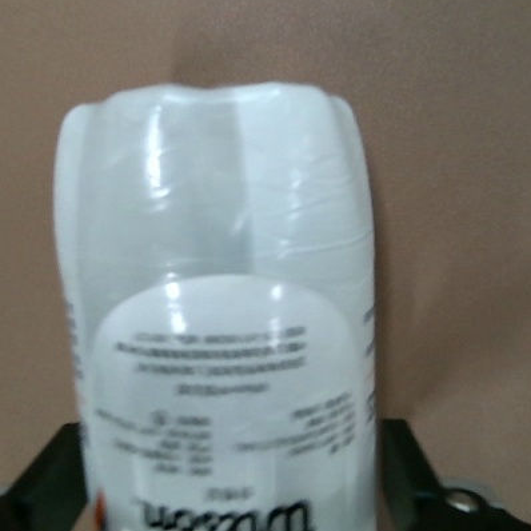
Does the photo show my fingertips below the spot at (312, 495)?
No.
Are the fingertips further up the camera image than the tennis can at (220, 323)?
No.
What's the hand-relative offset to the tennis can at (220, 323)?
Left 0 cm, then up 5 cm, then back 5 cm.
